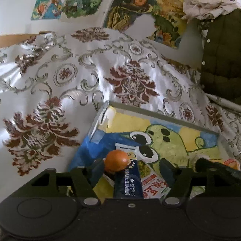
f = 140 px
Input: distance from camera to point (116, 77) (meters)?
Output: Roughly 0.401 meters
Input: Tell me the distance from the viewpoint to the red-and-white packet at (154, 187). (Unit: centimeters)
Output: Roughly 18.7 centimeters
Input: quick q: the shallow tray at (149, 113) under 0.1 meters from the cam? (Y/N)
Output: N
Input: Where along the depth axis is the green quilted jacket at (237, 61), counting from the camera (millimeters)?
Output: Roughly 446 millimeters
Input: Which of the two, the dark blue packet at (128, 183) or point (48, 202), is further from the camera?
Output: The dark blue packet at (128, 183)
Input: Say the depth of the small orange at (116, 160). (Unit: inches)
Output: Roughly 7.5 inches
